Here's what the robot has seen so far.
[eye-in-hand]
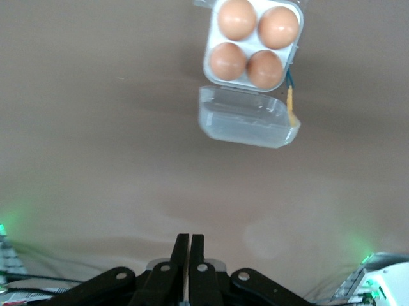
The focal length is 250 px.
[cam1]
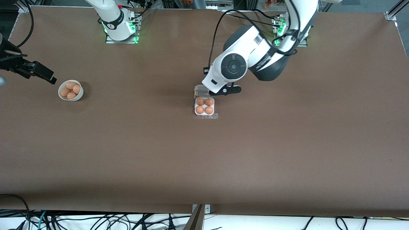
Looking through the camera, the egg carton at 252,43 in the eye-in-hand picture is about 283 mm away.
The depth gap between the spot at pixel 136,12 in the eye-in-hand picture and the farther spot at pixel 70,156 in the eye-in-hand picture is 119 mm.
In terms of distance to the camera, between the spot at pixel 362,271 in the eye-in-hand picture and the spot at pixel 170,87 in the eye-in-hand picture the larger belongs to the spot at pixel 362,271 in the eye-in-hand picture.
